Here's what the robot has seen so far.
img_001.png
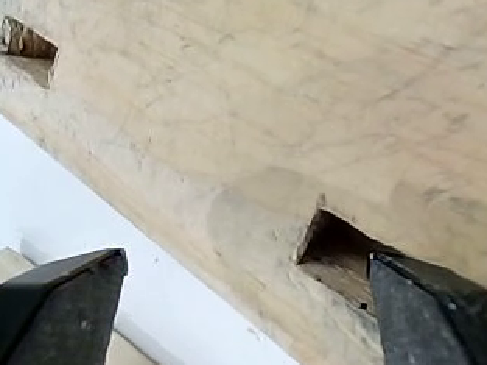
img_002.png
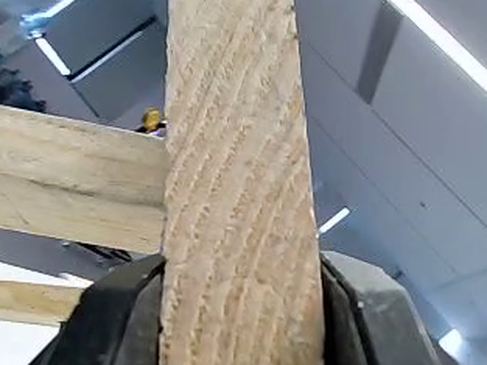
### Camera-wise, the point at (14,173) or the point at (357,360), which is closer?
point at (357,360)

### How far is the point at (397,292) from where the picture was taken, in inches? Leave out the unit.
2.8

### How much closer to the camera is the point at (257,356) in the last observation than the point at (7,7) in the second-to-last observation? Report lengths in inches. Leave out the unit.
3.9

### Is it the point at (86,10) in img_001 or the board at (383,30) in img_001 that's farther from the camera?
point at (86,10) in img_001

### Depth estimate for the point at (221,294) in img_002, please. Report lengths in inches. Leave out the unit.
3.0

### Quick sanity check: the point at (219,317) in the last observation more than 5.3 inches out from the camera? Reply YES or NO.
NO

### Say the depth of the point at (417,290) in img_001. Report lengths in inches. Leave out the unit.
2.8

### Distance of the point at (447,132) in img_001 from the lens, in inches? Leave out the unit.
3.4

